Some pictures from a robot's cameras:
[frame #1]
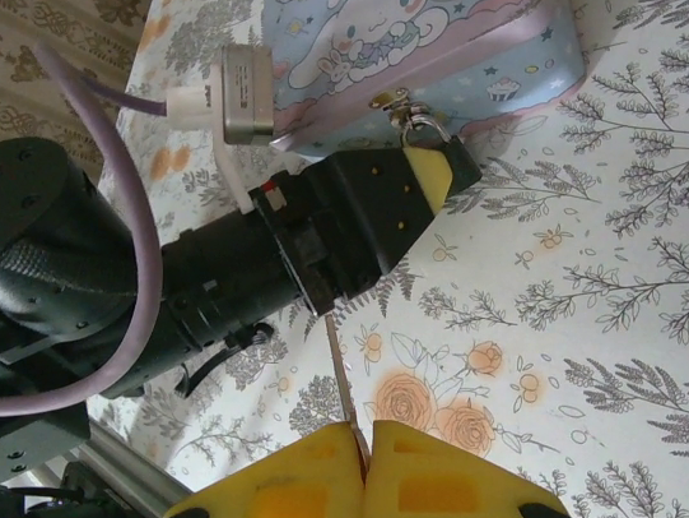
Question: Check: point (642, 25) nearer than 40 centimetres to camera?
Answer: yes

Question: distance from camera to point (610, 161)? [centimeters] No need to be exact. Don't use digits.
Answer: twenty-four centimetres

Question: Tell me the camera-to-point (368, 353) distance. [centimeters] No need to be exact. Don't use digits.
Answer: thirty-one centimetres

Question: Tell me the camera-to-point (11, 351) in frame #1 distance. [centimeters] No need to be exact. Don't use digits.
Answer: nineteen centimetres

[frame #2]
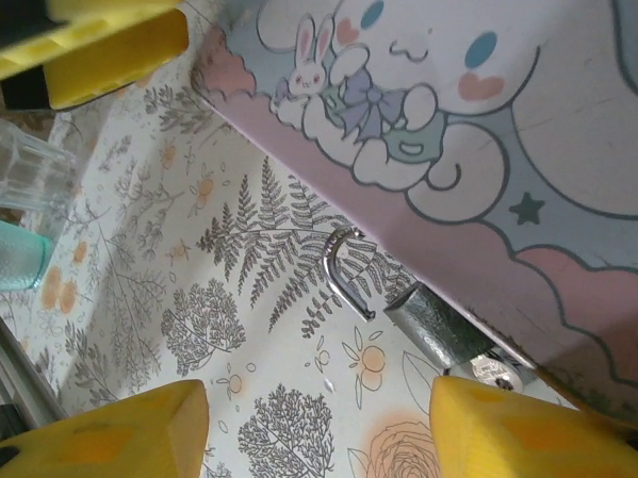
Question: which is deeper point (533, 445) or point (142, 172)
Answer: point (142, 172)

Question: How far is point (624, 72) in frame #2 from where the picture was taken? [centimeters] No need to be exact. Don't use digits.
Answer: seven centimetres

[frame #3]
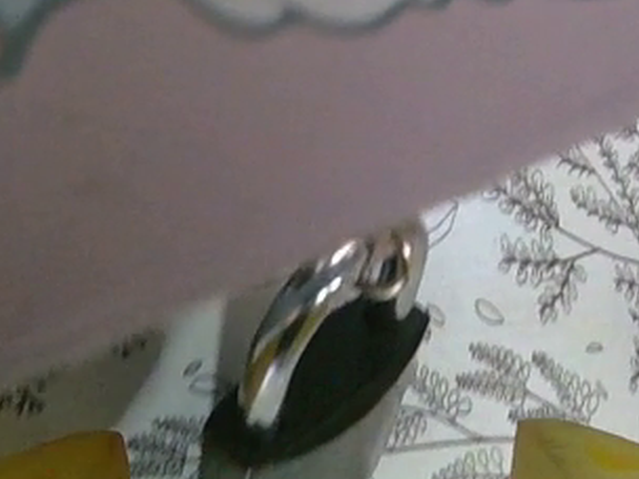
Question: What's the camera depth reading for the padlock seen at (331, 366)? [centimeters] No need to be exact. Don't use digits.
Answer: nine centimetres

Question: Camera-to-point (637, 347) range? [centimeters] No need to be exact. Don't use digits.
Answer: seventeen centimetres

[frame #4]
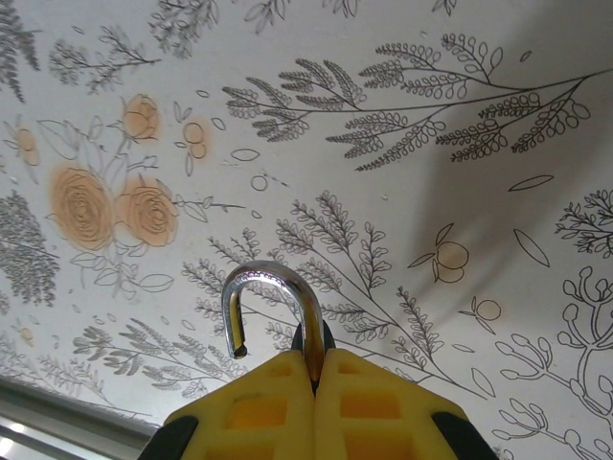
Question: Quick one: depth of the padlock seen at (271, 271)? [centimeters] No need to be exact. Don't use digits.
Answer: nine centimetres

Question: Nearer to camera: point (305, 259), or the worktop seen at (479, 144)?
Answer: the worktop seen at (479, 144)

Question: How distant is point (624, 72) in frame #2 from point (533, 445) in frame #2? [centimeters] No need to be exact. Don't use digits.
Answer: six centimetres

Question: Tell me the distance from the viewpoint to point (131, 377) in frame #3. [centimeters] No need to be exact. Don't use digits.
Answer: eleven centimetres

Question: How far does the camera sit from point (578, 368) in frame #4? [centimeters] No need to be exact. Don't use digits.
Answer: eleven centimetres

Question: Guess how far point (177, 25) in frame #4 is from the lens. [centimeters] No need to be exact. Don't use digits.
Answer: thirteen centimetres

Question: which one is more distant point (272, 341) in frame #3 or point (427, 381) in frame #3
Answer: point (427, 381) in frame #3

